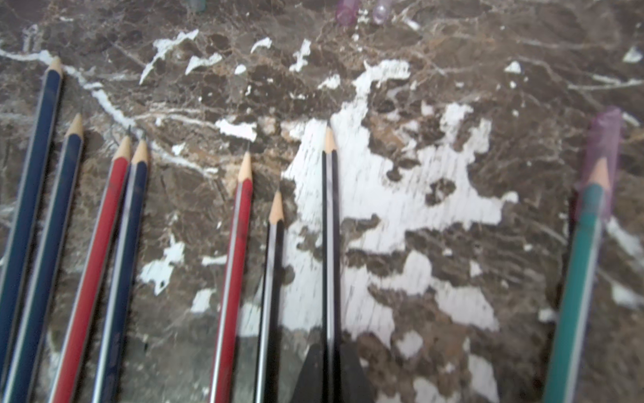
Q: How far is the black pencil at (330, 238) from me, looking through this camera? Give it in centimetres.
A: 10.6
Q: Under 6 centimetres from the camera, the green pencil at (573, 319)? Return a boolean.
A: False
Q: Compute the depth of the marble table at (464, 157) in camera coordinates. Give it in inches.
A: 4.5
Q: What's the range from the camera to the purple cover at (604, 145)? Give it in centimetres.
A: 10.5
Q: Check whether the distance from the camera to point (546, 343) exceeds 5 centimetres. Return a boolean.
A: True
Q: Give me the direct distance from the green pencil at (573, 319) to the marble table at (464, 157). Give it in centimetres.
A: 6.6
